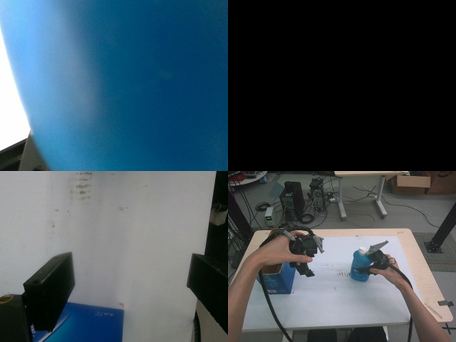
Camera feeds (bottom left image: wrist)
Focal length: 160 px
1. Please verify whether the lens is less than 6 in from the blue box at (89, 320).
no
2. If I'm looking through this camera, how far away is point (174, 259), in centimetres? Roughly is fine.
about 29 cm
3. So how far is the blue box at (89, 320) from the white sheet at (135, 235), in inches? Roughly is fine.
about 7 in
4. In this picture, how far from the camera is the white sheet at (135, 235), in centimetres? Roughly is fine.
about 29 cm
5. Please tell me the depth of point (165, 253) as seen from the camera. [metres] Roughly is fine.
about 0.29 m
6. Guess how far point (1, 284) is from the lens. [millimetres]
about 331 mm
